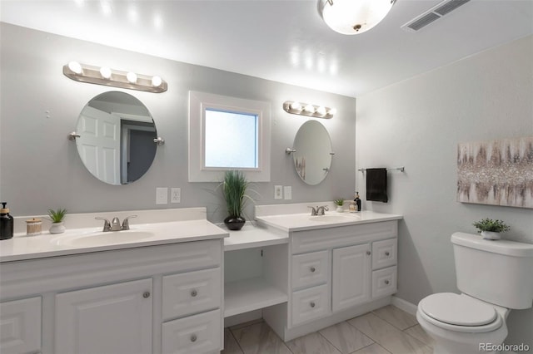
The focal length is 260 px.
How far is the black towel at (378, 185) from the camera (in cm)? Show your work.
Edges: (376, 168), (377, 201)
Physical size ≈ 34.4 cm
Size in pixels = √((377 − 376)² + (201 − 168)²) = 33 px
Depth = focal length × physical size ÷ size in pixels = 260 × 34.4 ÷ 33 = 271.0 cm
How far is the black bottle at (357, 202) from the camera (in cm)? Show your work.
Edges: (355, 192), (360, 210)
Physical size ≈ 20.1 cm
Size in pixels = √((360 − 355)² + (210 − 192)²) = 19 px
Depth = focal length × physical size ÷ size in pixels = 260 × 20.1 ÷ 19 = 275.1 cm
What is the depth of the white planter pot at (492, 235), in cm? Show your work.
Edges: (480, 234), (501, 236)
Physical size ≈ 13.8 cm
Size in pixels = √((501 − 480)² + (236 − 234)²) = 21 px
Depth = focal length × physical size ÷ size in pixels = 260 × 13.8 ÷ 21 = 170.9 cm
